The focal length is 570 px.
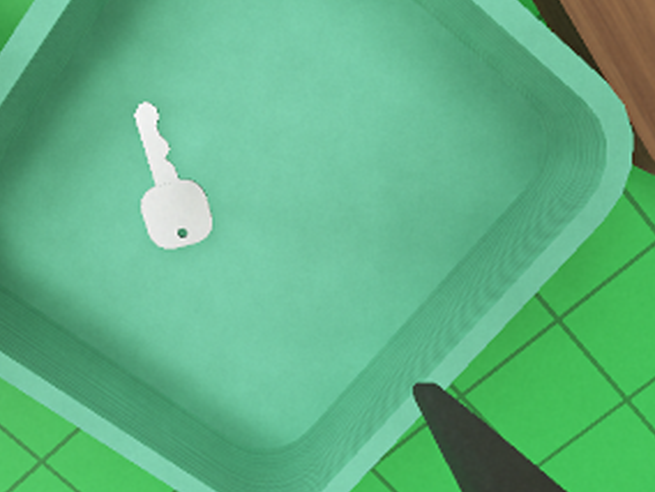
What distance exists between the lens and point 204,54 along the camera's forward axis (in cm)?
19.7

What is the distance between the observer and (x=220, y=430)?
23.8 centimetres

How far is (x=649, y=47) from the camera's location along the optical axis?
0.223 meters

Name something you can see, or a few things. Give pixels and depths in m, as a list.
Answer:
- key [169, 192]: 0.205 m
- tray [305, 146]: 0.212 m

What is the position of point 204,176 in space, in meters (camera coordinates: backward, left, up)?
(-0.208, 0.047, 0.026)

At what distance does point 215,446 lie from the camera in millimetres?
227

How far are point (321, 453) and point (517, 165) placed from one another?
0.132m

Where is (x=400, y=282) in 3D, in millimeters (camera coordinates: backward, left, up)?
(-233, -27, -14)

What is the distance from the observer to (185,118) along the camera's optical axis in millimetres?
202

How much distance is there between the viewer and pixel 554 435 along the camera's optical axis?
267 mm

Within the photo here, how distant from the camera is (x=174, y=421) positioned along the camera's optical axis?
219 mm

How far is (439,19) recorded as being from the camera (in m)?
0.204
